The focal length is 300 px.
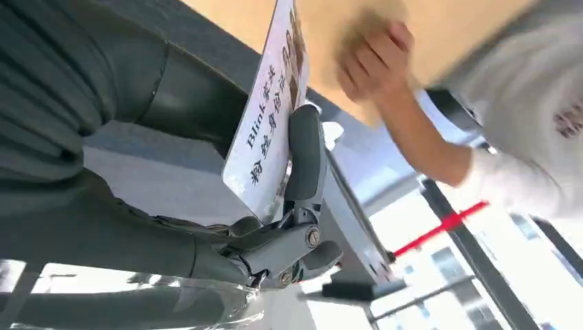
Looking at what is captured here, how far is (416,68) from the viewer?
550mm

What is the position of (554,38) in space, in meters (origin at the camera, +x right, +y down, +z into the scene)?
(0.634, -0.310, 0.712)

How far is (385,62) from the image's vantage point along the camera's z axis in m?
0.42

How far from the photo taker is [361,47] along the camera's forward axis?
1.415 feet

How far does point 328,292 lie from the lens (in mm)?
1131

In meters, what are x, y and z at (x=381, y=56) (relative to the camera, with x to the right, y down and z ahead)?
(0.125, -0.154, 0.414)

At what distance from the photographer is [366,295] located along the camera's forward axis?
1.03m

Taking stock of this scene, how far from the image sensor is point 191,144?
170.2cm

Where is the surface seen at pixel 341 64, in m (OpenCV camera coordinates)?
(0.077, -0.160, 0.461)

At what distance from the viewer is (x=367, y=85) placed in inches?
17.66

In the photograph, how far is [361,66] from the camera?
1.421 feet

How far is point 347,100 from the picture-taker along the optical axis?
0.55 meters

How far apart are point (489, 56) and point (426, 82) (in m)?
0.36
